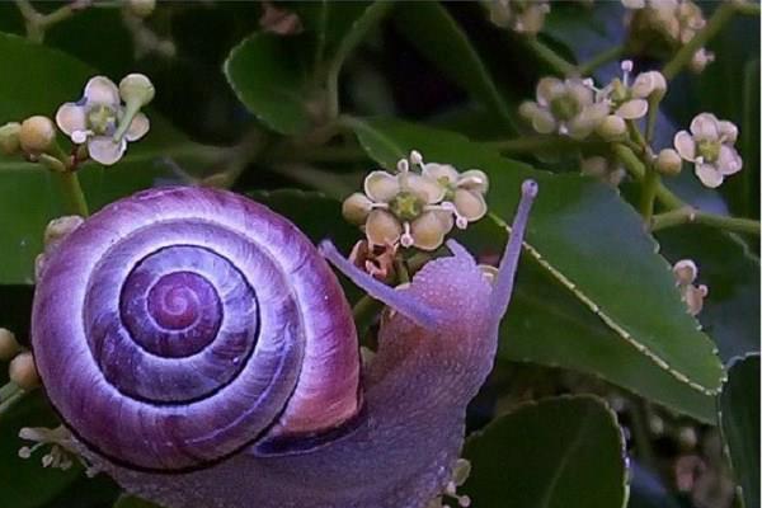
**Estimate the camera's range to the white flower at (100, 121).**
About 14 cm

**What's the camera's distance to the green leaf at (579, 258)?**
About 15 cm

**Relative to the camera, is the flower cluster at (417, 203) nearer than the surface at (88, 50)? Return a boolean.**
True

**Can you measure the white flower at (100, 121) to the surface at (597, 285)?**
About 4 cm

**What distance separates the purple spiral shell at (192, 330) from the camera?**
About 14 cm

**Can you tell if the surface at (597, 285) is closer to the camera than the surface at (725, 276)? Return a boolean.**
True

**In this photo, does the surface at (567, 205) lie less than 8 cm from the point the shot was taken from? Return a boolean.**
False

